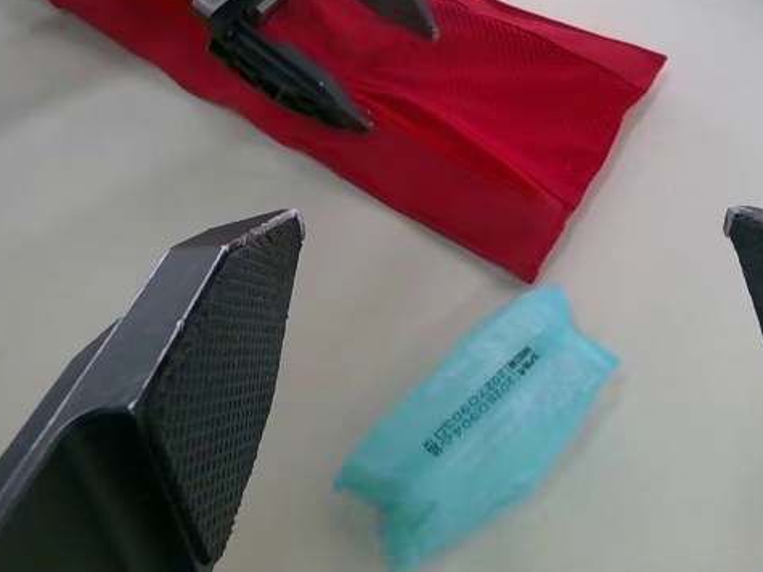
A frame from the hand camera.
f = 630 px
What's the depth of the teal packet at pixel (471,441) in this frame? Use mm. Roughly 201mm from the viewpoint.
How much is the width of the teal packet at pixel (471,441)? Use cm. Somewhere near 5.1cm.
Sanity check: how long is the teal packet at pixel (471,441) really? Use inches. About 3.7in.
